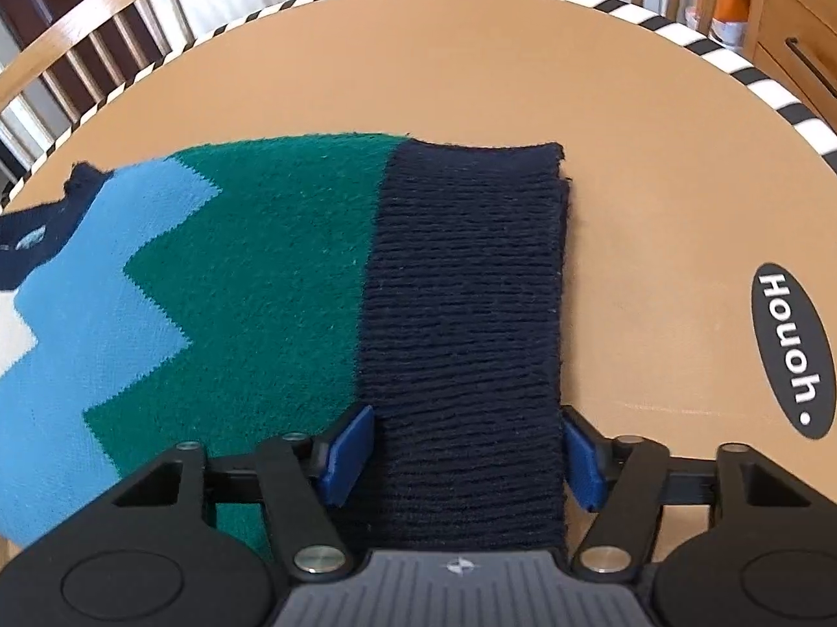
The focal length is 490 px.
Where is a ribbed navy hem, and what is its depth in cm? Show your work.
Location: (467, 304)
Edge pixels: (358, 344), (560, 348)
Apparent size = √((560 - 358)² + (348 - 344)²) = 202 px
Actual size ≈ 7.0 cm
Distance = focal length · actual size / apparent size = 490 · 7.0 / 202 = 17.0 cm
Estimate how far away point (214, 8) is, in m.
0.915
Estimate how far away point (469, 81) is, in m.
0.295
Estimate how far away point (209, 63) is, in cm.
39.9
